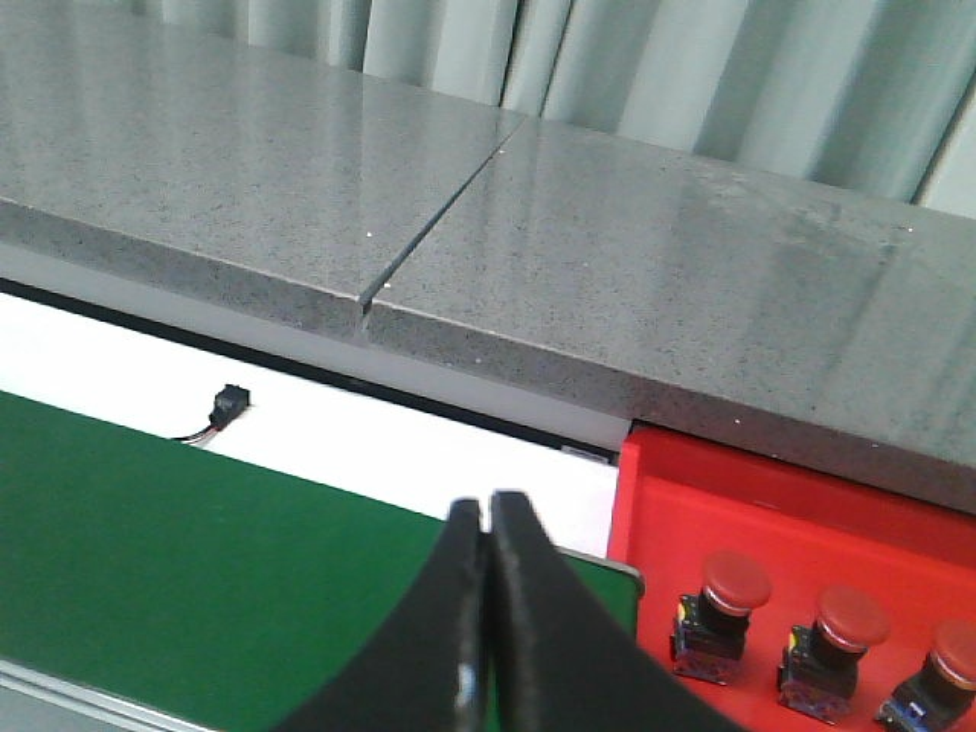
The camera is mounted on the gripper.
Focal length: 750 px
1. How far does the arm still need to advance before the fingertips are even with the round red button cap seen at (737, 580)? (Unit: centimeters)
24.8 centimeters
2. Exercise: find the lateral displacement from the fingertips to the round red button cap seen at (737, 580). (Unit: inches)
right: 5.3 inches
